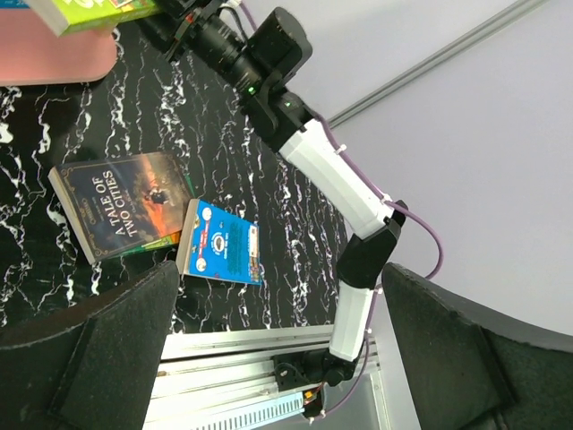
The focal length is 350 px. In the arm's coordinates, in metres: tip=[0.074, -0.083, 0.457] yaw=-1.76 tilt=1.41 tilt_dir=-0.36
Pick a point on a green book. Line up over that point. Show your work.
Green book: at (66, 17)
Spot straight below the gripper: (23, 346)
Gap right in the image ≈ -0.098 m (as if seen from straight overhead; perspective puts the point's pixel right of the landing spot)
Gap up in the image ≈ 0.243 m
Image right, in the arm's axes = (cos(yaw), sin(yaw)) = (cos(-1.76), sin(-1.76)) = (-0.188, -0.982)
Image up, in the arm's axes = (-sin(yaw), cos(yaw)) = (0.982, -0.188)
Move = gap right * image right + gap up * image up = -0.098 * (-0.188, -0.982) + 0.243 * (0.982, -0.188) = (0.257, 0.051) m
New position = tip + move = (0.074, -0.083) + (0.257, 0.051) = (0.331, -0.032) m
Length of the move = sqrt(0.257^2 + 0.051^2) = 0.262 m
Lined up to begin with (within 0.02 m)? 0.262 >= 0.02, so no
